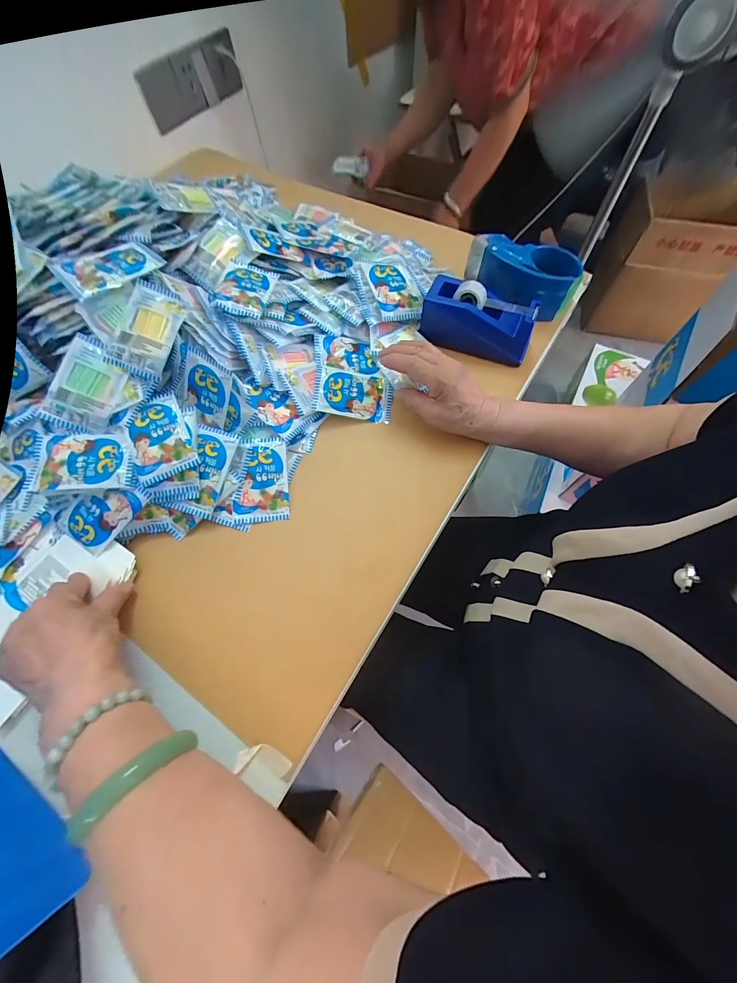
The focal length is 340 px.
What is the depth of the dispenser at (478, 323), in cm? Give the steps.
Endpoints: (423, 304), (531, 333)
Physical size ≈ 15.7 cm
Size in the image = sqrt((531 - 423)^2 + (333 - 304)^2) = 112 px
Distance from the camera = focal length * physical size / size in the image = 340 * 15.7 / 112 = 47.7 cm
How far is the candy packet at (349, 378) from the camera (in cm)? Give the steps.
Endpoints: (350, 338), (350, 418)
Physical size ≈ 10.8 cm
Size in the image = 418 - 338 = 80 px
Distance from the camera = focal length * physical size / size in the image = 340 * 10.8 / 80 = 45.9 cm
